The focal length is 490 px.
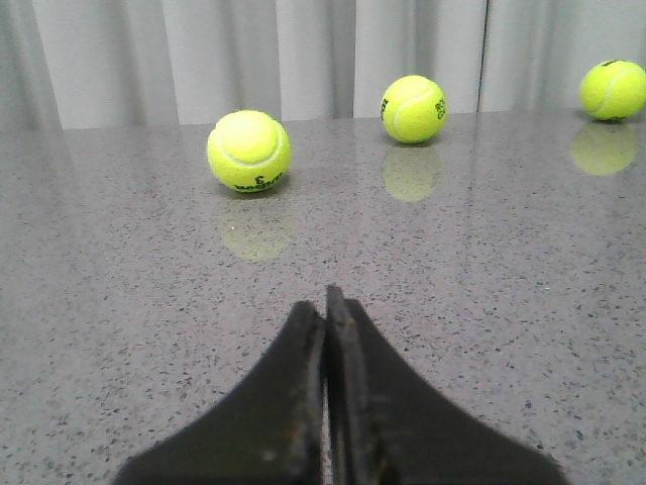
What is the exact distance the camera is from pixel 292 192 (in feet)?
1.424

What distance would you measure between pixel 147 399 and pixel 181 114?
1.641 ft

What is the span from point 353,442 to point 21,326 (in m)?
0.264

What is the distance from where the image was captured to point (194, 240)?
0.358 metres

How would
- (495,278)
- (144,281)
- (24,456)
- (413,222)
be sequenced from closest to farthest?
(24,456), (495,278), (144,281), (413,222)

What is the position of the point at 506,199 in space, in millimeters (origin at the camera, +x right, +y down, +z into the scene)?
(143, -16, 389)

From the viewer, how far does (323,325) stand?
10.7cm

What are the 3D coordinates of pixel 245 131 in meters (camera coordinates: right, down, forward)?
(-0.064, -0.072, 0.403)

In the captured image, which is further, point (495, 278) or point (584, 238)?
point (584, 238)

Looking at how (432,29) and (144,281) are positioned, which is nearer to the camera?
(144,281)

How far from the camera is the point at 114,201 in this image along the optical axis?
1.451ft

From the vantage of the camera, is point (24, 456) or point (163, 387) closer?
point (24, 456)

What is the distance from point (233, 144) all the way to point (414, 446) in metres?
0.361

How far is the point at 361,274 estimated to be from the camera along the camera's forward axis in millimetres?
303

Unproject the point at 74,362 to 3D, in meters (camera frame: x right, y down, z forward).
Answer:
(-0.122, 0.070, 0.245)

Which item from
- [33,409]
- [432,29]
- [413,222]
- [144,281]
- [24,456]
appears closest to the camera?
[24,456]

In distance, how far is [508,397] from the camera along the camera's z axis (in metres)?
0.207

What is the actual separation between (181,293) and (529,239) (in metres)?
0.225

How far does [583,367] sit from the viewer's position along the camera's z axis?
0.721ft

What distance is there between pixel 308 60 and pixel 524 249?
1.312ft

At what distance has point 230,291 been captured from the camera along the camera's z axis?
29.3 centimetres

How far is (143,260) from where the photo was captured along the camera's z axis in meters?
0.337

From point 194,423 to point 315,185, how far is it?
15.09 inches
